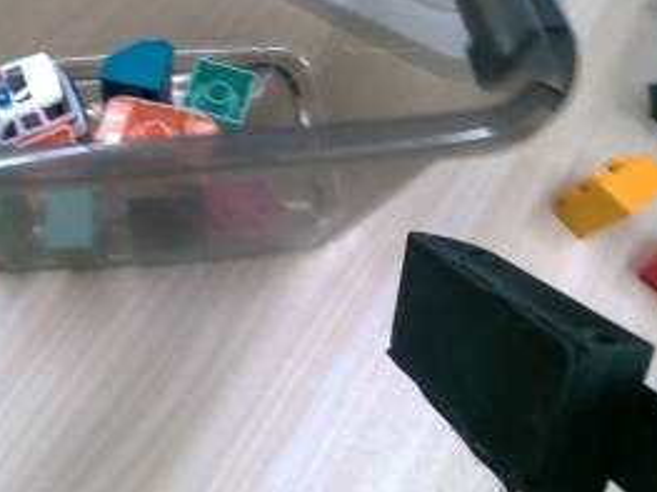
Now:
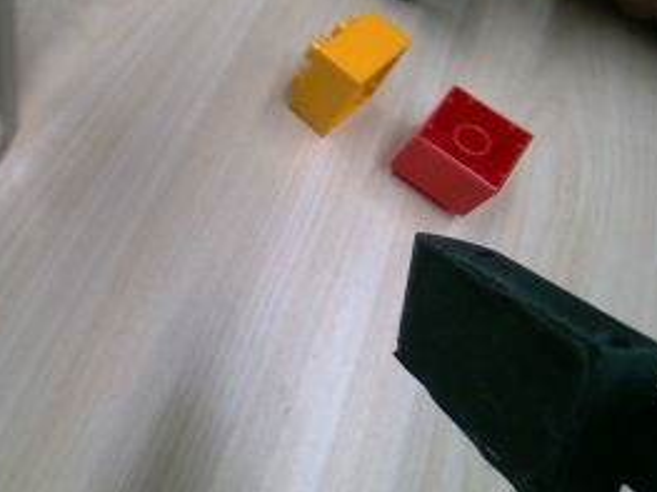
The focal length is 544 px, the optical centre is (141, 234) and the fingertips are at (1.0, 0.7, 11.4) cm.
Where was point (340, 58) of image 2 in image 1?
[619, 192]
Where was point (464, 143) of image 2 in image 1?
out of view
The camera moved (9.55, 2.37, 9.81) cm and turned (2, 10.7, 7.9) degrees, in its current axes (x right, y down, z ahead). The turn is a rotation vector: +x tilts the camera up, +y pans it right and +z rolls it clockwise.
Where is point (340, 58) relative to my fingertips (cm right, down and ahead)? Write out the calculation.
Match in image 1: (619, 192)
Lens distortion: small
Corrected for the turn = (619, 192) rotated by (-2, -10.7, -7.9) degrees = (454, 165)
Shift in x = 454 − 340 = 114 px
Pixels from centre = 454 − 141 = 313 px
Depth = (focal length × move right − pixels from centre × move ahead) ÷ shift = (544 × 9.55 − 313 × 9.81) ÷ 114 = (5195.2 − 3070.53) ÷ 114 = 2124.67 ÷ 114 = 18.6 cm
Right of the camera = (x − centre x) × depth ÷ focal length = (340 − 141) × 18.6 ÷ 544 = 6.8 cm
Down from the camera = (y − centre y) × depth ÷ focal length = (58 − 234) × 18.6 ÷ 544 = -6.0 cm
From the fingertips = (right, down, depth) − fingertips = (6.8, -6.0, 18.6) − (1.0, 0.7, 11.4) = (5.8, -6.7, 7.2) cm
Would the fingertips close on that exact spot? no
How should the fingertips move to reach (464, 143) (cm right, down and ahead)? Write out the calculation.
Match in image 1: out of view, so can't triangulate
Depth ≈ 19.4 cm
Right of the camera = (x − centre x) × depth ÷ focal length = (464 − 141) × 19.4 ÷ 544 = 11.5 cm
Down from the camera = (y − centre y) × depth ÷ focal length = (143 − 234) × 19.4 ÷ 544 = -3.2 cm
From the fingertips = (right, down, depth) − fingertips = (11.5, -3.2, 19.4) − (1.0, 0.7, 11.4) = (10.5, -3.9, 8.0) cm
Would the fingertips close on that exact spot? no
